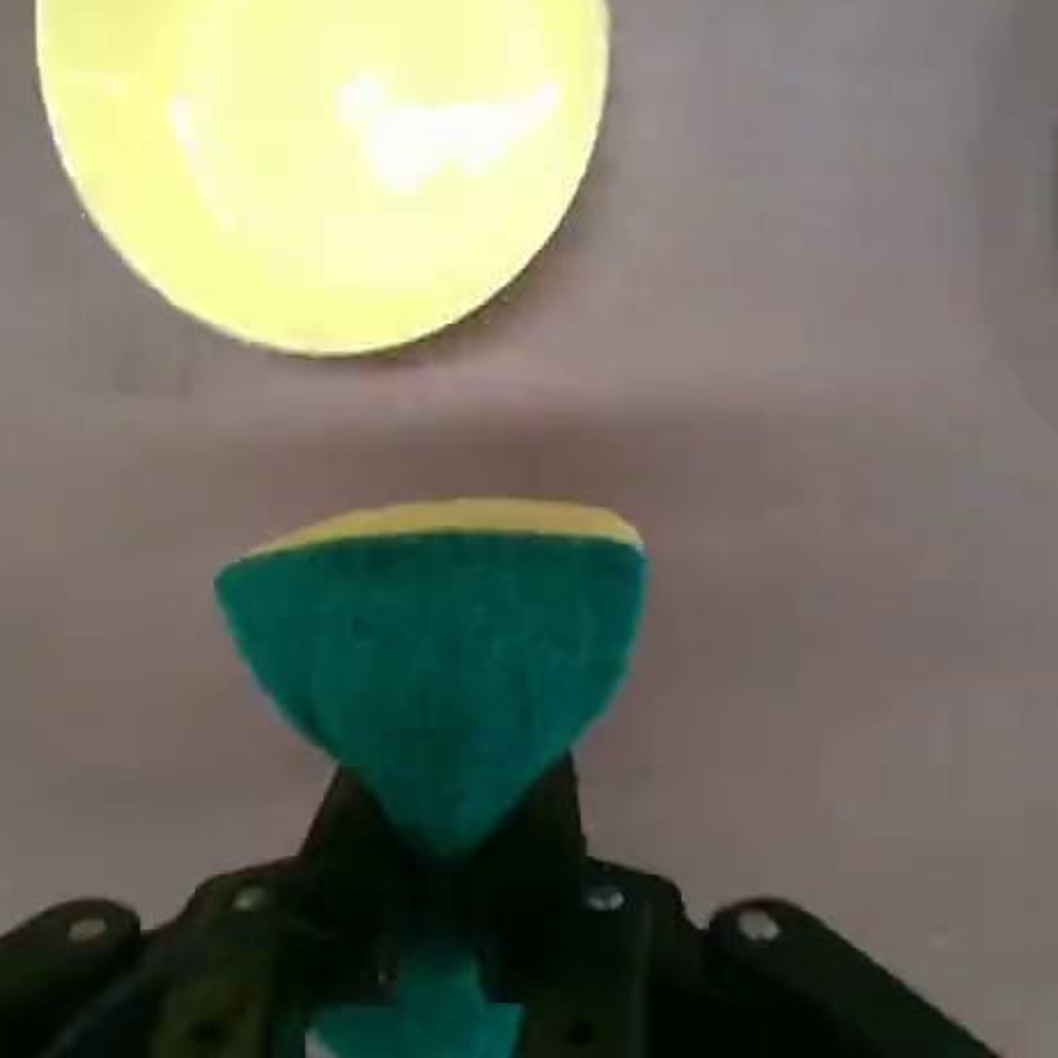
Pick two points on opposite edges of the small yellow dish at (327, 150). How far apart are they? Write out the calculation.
Physical span ≈ 11.5 cm
Opposite edges: (63, 156), (588, 156)
Span in the image = 588 - 63 = 525 px
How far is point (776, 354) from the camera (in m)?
0.232
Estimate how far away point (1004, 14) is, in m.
0.210
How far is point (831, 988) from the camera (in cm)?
8.8
